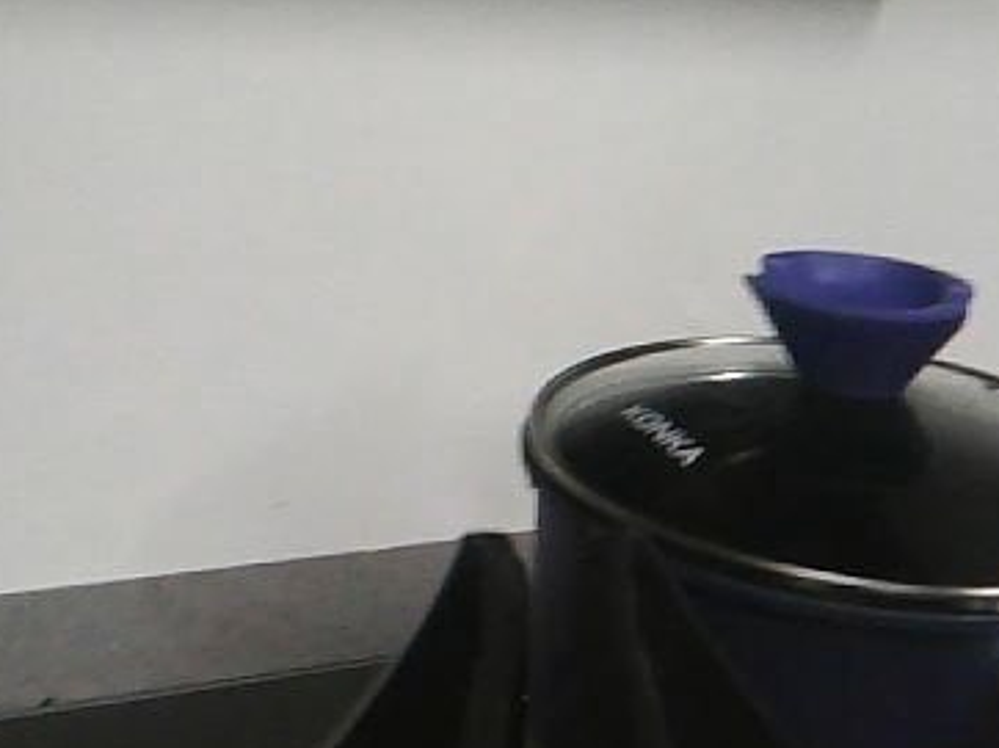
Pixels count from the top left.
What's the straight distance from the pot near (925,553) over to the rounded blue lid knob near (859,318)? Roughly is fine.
6 centimeters

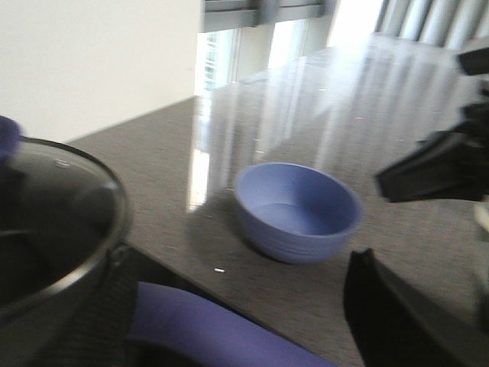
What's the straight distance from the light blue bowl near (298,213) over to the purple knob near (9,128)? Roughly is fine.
35 centimeters

